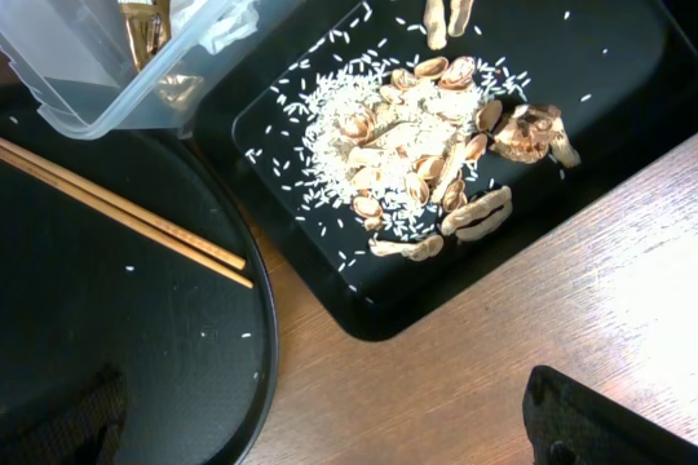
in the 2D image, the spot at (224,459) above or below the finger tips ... below
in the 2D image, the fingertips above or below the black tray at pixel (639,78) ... below
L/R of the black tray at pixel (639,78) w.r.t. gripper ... right
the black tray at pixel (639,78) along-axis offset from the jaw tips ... 8 in
